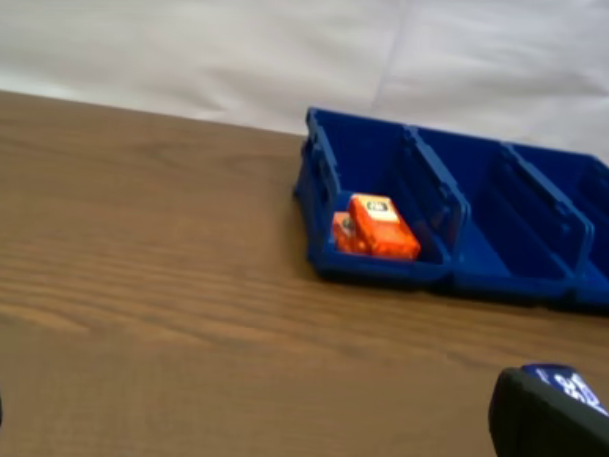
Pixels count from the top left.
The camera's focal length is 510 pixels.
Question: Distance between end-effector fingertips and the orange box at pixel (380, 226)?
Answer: approximately 31.3 cm

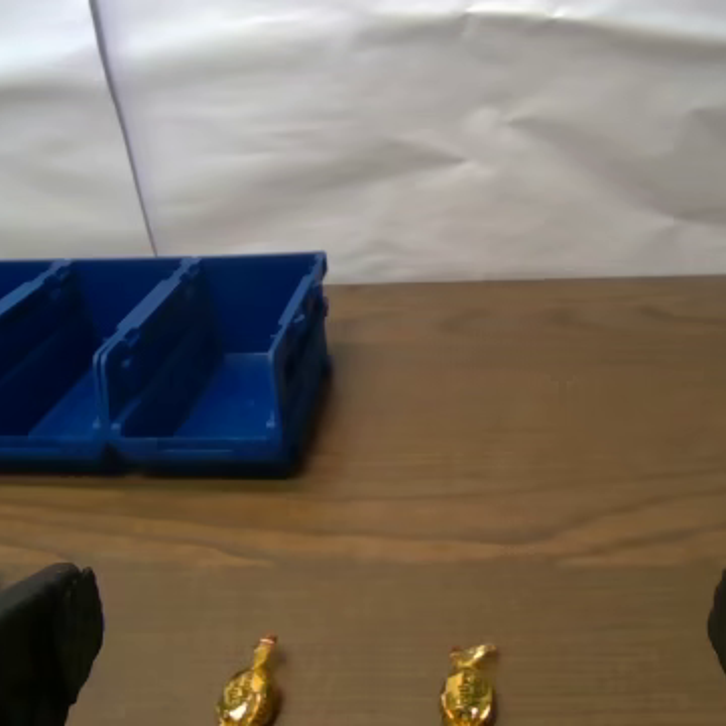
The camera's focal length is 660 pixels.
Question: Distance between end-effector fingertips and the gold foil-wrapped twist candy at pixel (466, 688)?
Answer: approximately 17.8 cm

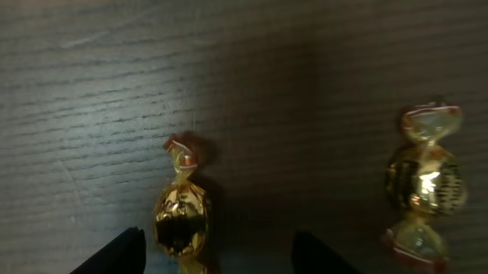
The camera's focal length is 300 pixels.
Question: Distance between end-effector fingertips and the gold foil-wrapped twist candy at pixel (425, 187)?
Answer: approximately 6.8 cm

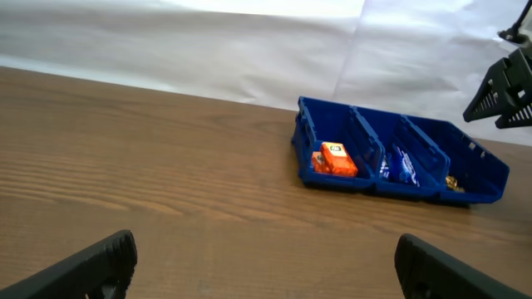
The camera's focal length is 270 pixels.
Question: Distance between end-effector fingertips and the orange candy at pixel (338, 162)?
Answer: approximately 30.8 cm

